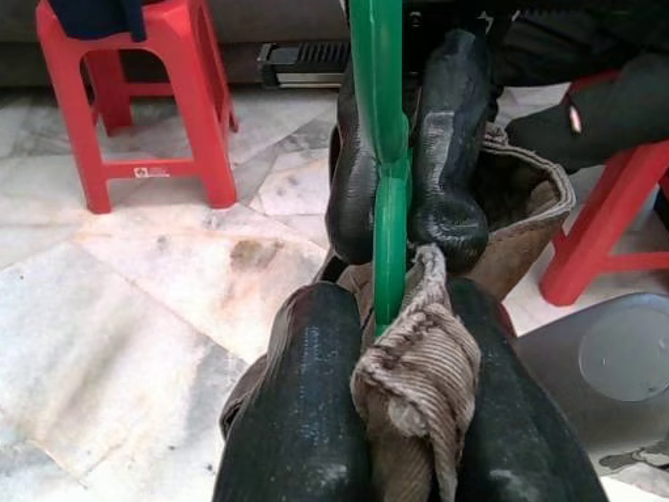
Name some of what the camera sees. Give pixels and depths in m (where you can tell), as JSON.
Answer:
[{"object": "green hanger", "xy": [376, 104]}, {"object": "brown corduroy garment", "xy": [411, 392], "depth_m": 0.056}]

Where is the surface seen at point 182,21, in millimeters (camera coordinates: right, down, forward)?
(-275, -415, 971)

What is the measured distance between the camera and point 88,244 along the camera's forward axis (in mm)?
1145

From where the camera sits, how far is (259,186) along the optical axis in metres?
1.300

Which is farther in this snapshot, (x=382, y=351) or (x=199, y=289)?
(x=199, y=289)

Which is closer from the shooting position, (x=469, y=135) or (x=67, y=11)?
(x=469, y=135)

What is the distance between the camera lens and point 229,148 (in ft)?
4.544

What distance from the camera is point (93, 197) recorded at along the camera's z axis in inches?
46.64

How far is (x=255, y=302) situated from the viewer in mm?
1075

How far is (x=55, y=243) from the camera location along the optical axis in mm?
1140

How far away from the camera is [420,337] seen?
6.2cm

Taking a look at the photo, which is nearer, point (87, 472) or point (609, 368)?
point (609, 368)

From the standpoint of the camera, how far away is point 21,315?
1016 millimetres

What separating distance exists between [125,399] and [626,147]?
3.017 feet

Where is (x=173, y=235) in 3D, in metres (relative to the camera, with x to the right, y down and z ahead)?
(-0.359, -0.034, 1.181)

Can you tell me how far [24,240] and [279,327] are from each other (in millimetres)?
1249

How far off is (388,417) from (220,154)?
1.171 m

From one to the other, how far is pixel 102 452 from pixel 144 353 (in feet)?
0.629
